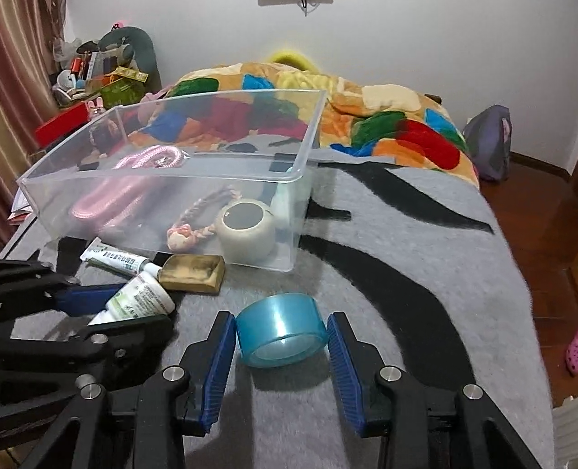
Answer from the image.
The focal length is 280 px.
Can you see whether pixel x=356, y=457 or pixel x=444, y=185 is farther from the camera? pixel x=444, y=185
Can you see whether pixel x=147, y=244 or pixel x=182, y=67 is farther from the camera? pixel x=182, y=67
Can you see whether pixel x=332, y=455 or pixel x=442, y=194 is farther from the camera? pixel x=442, y=194
